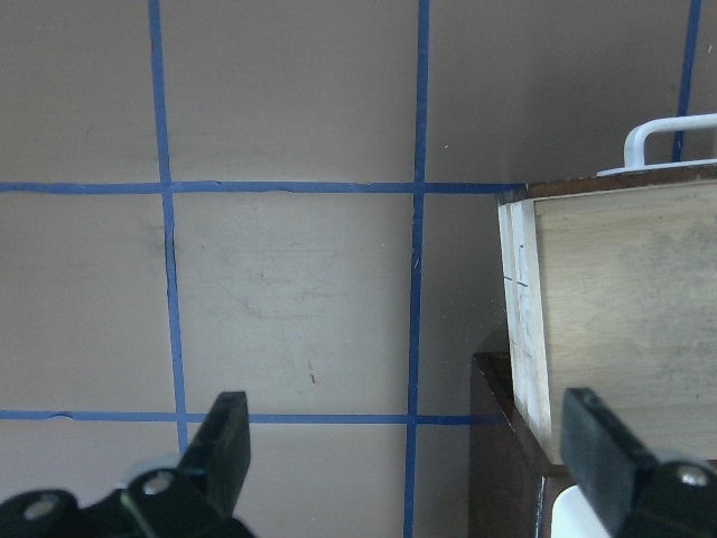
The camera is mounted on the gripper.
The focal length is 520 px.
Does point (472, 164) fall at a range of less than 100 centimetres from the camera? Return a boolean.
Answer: true
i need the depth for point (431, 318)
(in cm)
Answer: 52.0 centimetres
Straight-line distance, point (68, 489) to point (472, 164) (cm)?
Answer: 54.0 centimetres
